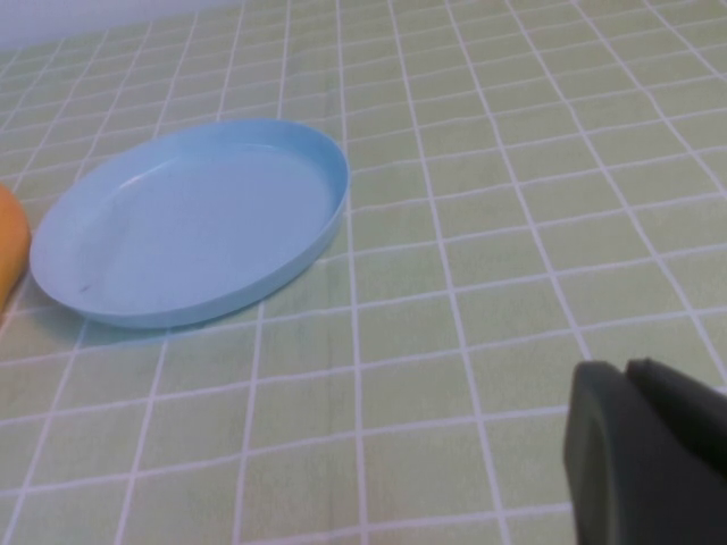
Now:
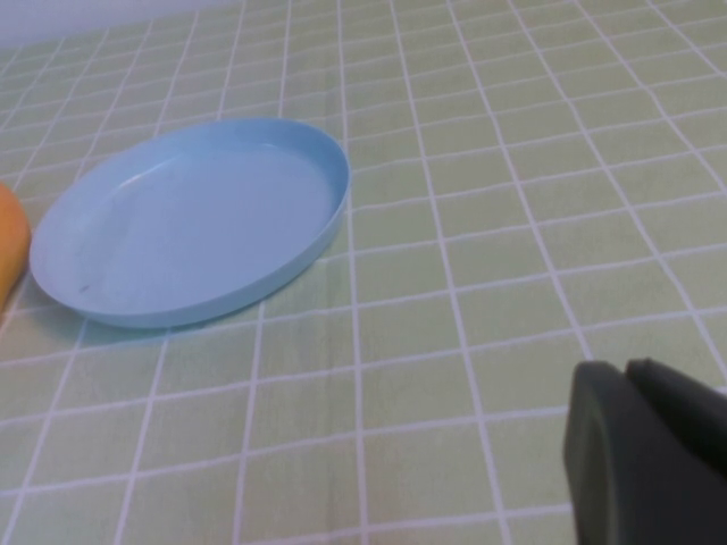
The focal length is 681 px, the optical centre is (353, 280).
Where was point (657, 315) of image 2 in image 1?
[655, 315]
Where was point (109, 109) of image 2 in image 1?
[109, 110]
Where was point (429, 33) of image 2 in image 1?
[428, 34]
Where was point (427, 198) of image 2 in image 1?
[426, 199]
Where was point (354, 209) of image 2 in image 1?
[354, 210]
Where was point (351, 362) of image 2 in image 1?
[351, 363]
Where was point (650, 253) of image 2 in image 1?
[648, 254]
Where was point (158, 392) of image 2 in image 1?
[158, 392]
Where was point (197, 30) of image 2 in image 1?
[196, 31]
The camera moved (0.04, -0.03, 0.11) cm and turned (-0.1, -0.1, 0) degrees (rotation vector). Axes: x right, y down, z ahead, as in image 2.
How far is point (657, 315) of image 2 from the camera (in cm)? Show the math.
Same point in image 1: (655, 315)
Lens distortion: small
Without the rotation = (655, 315) rotated by (0.1, 0.1, 0) degrees = (656, 314)
Parallax in x = 656 - 657 = -1 px, too small to triangulate
Depth by eye ~ 30.4 cm
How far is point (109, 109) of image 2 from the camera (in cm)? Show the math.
Same point in image 1: (109, 110)
Lens distortion: small
Without the rotation = (109, 110) rotated by (0.1, 0.1, 0) degrees = (110, 109)
Parallax in x = 110 - 109 = 1 px, too small to triangulate
Depth by eye ~ 53.7 cm
